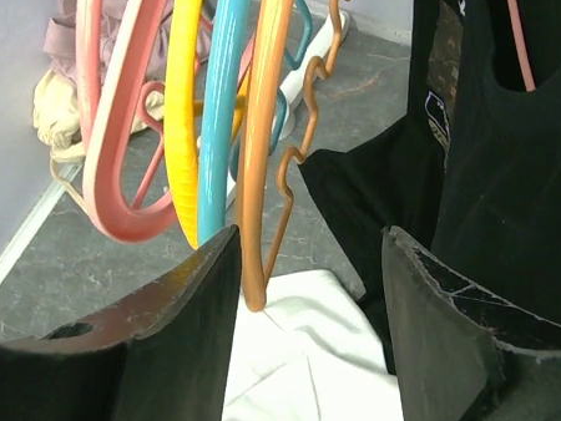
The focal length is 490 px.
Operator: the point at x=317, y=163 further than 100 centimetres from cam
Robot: No
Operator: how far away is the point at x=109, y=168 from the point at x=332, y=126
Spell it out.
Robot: Forty-seven centimetres
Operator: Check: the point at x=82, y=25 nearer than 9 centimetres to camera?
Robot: No
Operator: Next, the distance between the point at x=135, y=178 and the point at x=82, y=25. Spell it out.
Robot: Fifty-three centimetres
